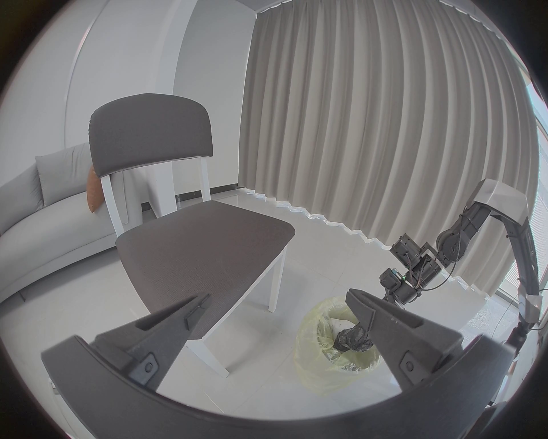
- Could you estimate how far point (x=390, y=263) is from the camera?
- approx. 96 centimeters
- What is the distance between the camera and point (x=191, y=178)?
- approx. 161 centimeters
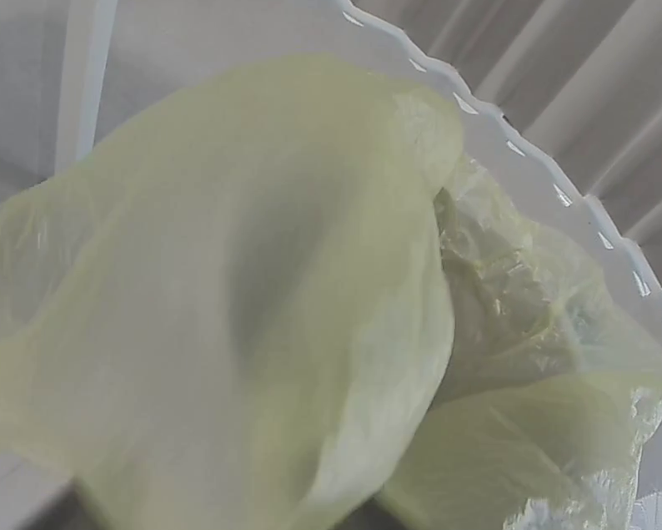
- Could you estimate how far point (x=37, y=42) is from the camera?
- approx. 49 centimeters
- What is the distance between the camera and point (x=306, y=37)?
- approx. 92 centimeters
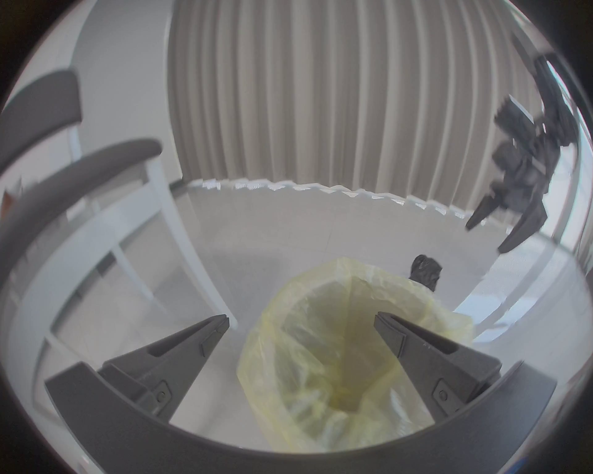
- Could you estimate how far point (x=292, y=300) is from the camera?
- approx. 20 centimeters
- What is the distance between the camera and point (x=334, y=113)?
- approx. 88 centimeters
